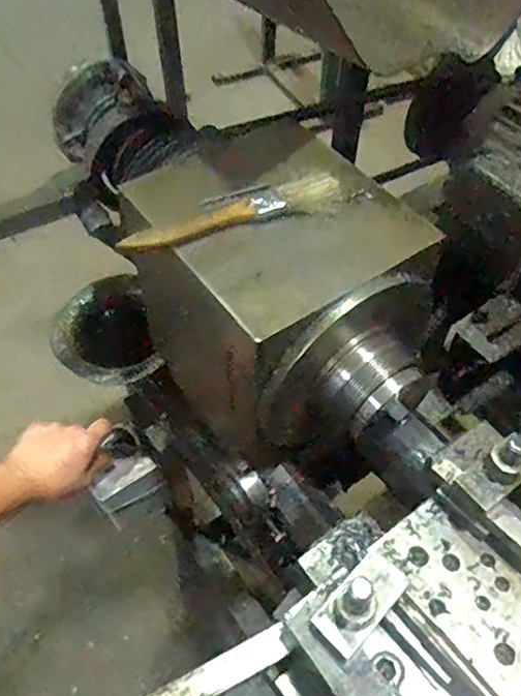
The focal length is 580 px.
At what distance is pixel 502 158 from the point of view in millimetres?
543

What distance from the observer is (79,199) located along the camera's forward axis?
0.54 m

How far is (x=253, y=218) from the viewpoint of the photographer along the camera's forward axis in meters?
0.39

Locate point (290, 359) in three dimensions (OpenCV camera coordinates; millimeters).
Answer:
(19, 7, 357)

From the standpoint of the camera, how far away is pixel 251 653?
13.67 inches

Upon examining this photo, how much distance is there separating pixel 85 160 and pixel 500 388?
20.49 inches

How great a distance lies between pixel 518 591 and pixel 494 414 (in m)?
0.36

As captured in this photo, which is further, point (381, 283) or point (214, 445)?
point (214, 445)

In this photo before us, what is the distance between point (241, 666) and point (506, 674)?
148 mm

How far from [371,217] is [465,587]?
24.1 cm

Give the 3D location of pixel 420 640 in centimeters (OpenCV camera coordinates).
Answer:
(8.8, 16.0, 31.8)

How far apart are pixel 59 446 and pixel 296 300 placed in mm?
361

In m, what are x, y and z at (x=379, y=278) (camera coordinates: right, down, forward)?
(0.075, -0.044, 0.364)

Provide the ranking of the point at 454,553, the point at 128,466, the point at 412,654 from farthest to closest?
the point at 128,466, the point at 454,553, the point at 412,654

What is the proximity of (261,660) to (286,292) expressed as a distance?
221mm

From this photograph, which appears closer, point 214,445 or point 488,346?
point 488,346

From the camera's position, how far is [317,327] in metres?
0.35

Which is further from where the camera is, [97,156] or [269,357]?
[97,156]

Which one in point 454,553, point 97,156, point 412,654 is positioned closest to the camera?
point 412,654

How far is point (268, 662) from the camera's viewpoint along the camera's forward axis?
1.128 feet

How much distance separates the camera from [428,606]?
341 millimetres

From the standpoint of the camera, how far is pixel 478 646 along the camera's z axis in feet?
1.07

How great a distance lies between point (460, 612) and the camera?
0.34 meters
